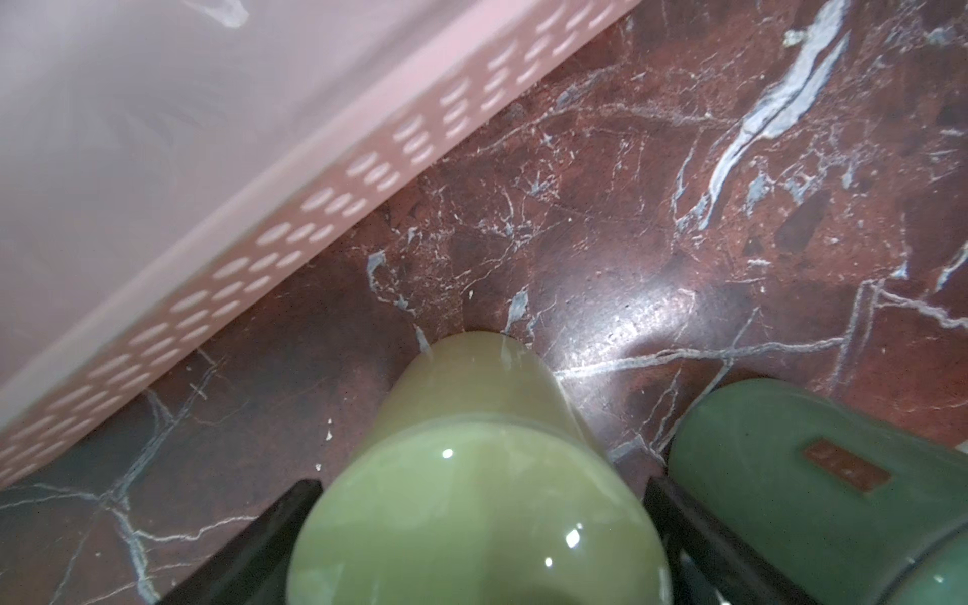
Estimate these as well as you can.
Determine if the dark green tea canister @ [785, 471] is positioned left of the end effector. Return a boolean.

False

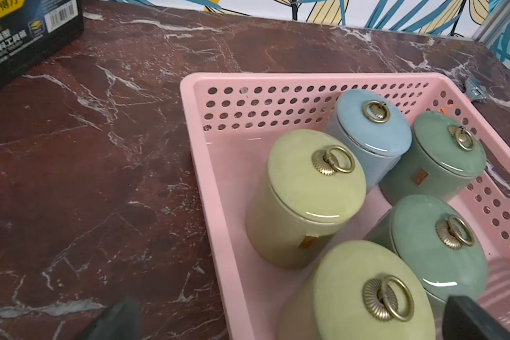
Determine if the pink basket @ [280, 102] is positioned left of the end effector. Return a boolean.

True

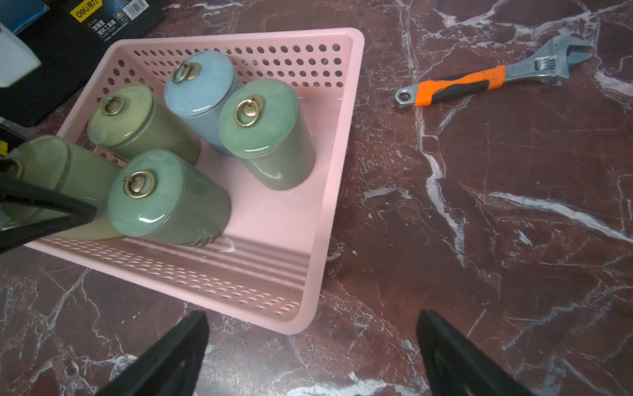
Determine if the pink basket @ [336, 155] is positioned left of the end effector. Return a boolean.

False

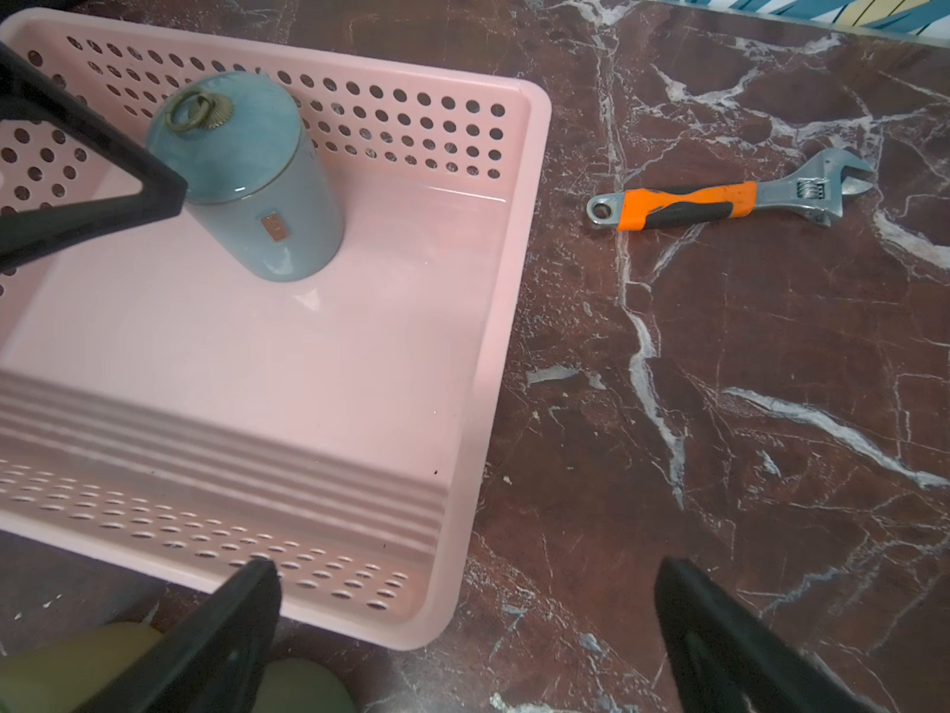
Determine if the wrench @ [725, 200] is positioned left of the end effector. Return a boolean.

False

